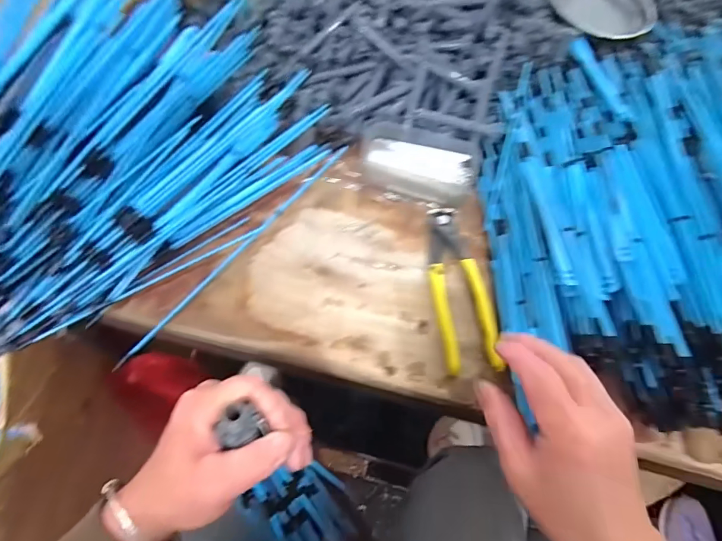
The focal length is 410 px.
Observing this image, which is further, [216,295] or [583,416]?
[216,295]

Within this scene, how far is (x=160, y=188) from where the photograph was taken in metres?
0.369

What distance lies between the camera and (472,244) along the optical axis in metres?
0.423

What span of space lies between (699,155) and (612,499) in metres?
0.322

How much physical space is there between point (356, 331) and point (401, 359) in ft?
0.149

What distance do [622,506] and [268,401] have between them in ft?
0.646

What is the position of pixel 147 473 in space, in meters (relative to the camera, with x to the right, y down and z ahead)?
(-0.128, 0.122, 0.243)

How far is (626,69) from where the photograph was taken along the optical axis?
1.485 ft

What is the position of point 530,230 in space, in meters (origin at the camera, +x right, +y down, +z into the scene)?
(0.160, -0.038, 0.392)

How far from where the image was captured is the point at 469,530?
40.5 centimetres

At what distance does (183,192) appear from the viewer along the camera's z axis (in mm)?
382

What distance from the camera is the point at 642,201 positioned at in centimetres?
37.6

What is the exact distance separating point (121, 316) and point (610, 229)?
426mm

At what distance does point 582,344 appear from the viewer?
326 mm

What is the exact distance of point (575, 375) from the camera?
0.798 feet

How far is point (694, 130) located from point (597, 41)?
0.157 metres

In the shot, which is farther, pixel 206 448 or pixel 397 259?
pixel 397 259

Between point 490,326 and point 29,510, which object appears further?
point 29,510

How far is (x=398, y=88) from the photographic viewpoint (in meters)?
0.463

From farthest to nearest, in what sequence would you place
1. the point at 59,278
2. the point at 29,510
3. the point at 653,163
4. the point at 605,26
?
the point at 605,26
the point at 29,510
the point at 653,163
the point at 59,278

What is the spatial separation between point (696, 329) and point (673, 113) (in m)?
0.208

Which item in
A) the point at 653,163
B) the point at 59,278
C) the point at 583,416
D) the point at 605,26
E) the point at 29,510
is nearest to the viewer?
the point at 583,416

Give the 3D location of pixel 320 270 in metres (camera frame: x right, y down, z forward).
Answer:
(-0.039, 0.000, 0.388)
